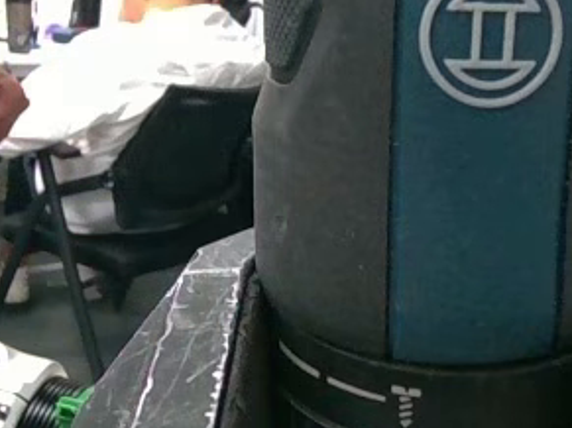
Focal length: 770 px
Camera-to-pixel 545,38 range in cm?
Answer: 6.0 cm
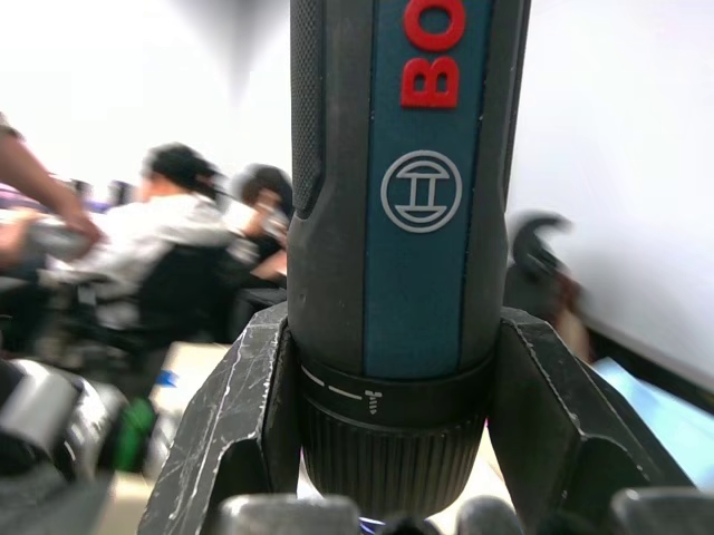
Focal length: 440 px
Camera-to-pixel 228,371 range in cm?
Answer: 6.5 cm
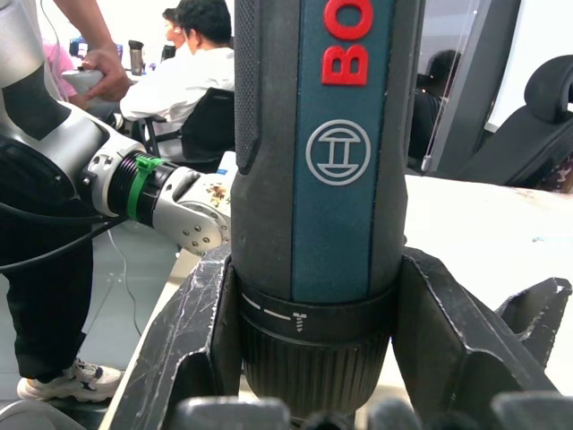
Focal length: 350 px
Camera-to-pixel 316,364 range in cm?
Answer: 7.4 cm
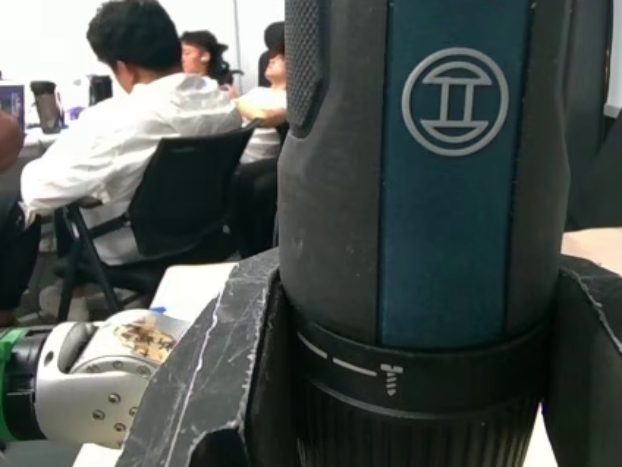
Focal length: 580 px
Camera-to-pixel 566,359 range in cm?
Answer: 7.3 cm
